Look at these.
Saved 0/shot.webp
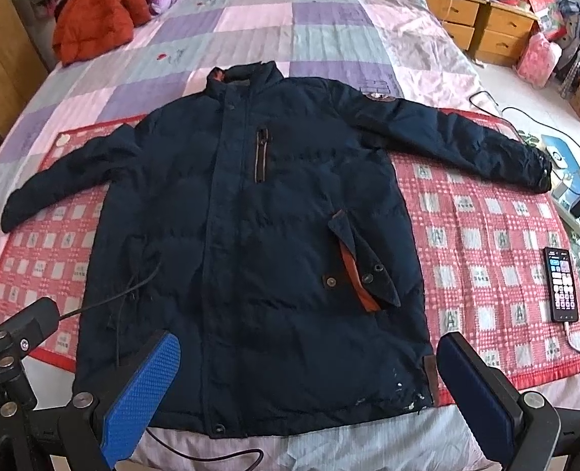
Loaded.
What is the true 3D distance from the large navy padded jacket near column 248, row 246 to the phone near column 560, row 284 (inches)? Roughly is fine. Looks like 26 in.
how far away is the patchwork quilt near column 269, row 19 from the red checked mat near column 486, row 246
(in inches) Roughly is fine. Best guess: 45 in.
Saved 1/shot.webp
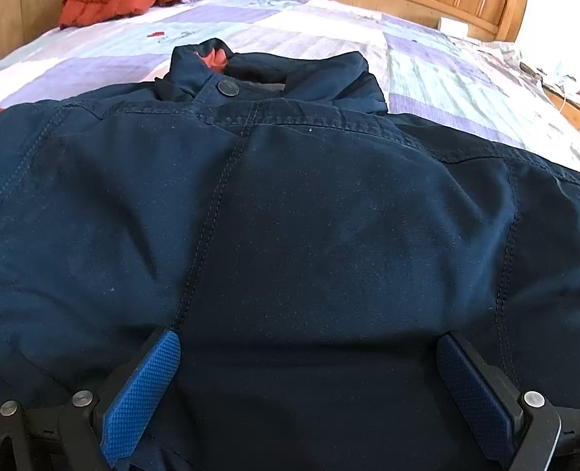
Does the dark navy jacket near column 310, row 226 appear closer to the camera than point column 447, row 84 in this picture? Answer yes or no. Yes.
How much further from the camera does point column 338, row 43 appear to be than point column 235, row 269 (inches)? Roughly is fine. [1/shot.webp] It's 16 in farther away.
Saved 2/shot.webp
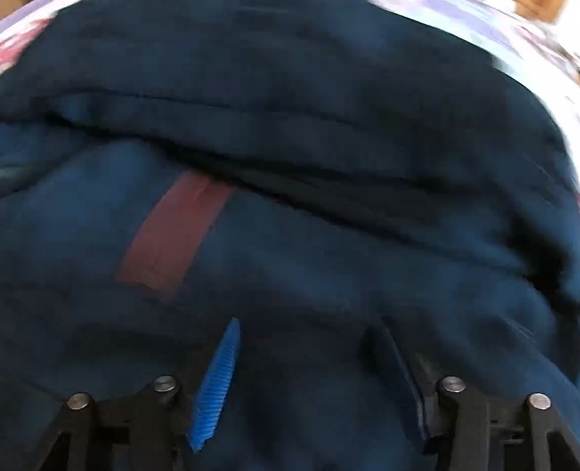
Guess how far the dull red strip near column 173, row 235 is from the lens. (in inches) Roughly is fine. Around 6 in.
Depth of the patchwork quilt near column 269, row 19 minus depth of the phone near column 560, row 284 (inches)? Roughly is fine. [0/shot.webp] Close to 22 in.
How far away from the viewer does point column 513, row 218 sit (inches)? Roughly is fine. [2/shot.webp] Roughly 5 in.
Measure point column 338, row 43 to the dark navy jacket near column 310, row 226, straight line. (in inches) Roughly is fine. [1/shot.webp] Looks like 22 in.
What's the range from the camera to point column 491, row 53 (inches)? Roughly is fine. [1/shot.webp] Depth: 38 in.
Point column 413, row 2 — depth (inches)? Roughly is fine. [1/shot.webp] Close to 42 in.
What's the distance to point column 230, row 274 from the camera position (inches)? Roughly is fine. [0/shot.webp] Close to 20 in.
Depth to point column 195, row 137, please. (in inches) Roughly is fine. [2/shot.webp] Estimated at 6 in.
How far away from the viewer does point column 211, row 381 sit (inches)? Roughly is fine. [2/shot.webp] Looks like 3 in.
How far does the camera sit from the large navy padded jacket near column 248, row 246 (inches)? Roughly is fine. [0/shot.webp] Approximately 21 in.
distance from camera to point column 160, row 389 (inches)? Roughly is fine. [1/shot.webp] Estimated at 3 in.
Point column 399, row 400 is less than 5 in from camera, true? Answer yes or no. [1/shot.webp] Yes.
